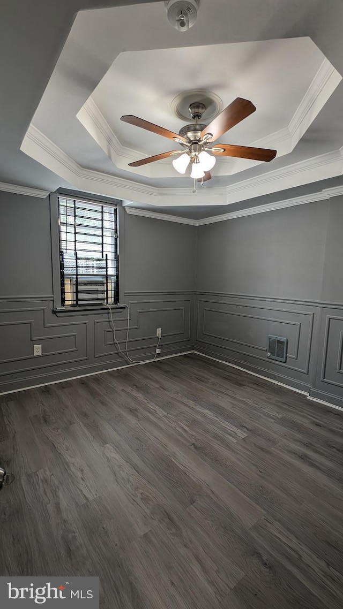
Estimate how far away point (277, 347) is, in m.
3.268
